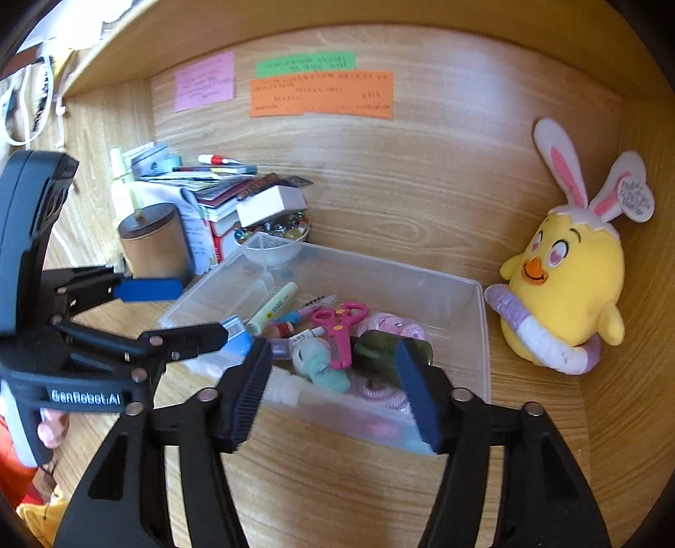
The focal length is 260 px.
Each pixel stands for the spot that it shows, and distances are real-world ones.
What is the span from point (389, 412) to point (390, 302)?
0.160 m

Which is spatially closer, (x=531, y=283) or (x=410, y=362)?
(x=410, y=362)

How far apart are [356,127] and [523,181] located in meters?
0.225

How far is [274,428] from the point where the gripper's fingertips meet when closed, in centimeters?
12.1

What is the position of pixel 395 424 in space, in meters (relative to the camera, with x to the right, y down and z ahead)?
(0.040, 0.092, 0.143)

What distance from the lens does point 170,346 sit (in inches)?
4.22

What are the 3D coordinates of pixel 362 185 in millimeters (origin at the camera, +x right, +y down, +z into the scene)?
(40, -127, 336)

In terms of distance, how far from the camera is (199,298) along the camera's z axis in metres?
0.222

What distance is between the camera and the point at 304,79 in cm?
26.8

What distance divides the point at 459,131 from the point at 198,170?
362 millimetres

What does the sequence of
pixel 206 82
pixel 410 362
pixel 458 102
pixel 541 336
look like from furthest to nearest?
pixel 206 82 > pixel 458 102 > pixel 541 336 > pixel 410 362

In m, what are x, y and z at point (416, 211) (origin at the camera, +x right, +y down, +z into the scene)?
(0.112, -0.091, 0.329)

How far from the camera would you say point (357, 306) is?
11.44 inches

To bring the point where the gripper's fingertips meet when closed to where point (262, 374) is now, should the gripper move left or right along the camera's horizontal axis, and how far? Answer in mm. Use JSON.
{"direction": "left", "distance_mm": 29}

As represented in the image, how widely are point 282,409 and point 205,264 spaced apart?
10.23 inches

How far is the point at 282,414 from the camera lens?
20.3cm

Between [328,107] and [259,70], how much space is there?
12.6cm

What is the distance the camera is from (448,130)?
253mm

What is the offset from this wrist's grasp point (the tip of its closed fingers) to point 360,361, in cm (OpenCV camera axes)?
(2.0, 2.7, 6.4)

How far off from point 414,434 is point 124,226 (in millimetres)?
385

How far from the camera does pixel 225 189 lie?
0.318 m

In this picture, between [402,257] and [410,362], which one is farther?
[402,257]

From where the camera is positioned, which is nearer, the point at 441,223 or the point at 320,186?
the point at 441,223

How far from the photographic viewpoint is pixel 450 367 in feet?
0.782

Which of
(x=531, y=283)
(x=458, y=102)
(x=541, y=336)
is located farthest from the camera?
(x=458, y=102)

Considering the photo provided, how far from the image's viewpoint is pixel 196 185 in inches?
10.82

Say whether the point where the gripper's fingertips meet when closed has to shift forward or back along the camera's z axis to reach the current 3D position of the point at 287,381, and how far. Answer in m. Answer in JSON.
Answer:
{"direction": "forward", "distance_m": 0.024}
